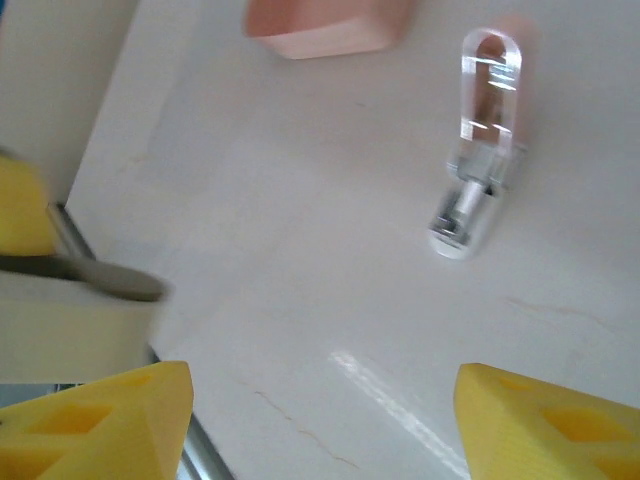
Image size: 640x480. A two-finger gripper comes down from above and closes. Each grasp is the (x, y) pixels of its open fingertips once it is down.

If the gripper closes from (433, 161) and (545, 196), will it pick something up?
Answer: Yes

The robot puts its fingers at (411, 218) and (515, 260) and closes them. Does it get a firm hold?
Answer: No

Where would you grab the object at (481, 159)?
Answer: [[442, 153], [533, 181]]

